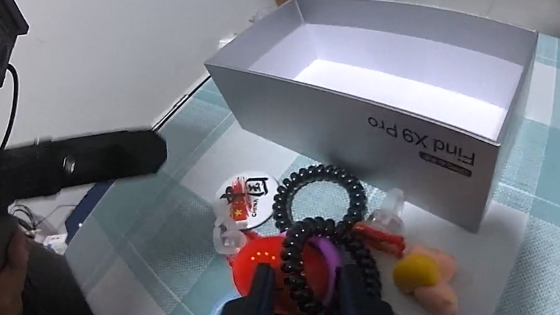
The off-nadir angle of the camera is 47 degrees.
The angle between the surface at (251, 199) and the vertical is 82 degrees.
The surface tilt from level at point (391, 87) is 2 degrees.
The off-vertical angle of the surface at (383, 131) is 1 degree.
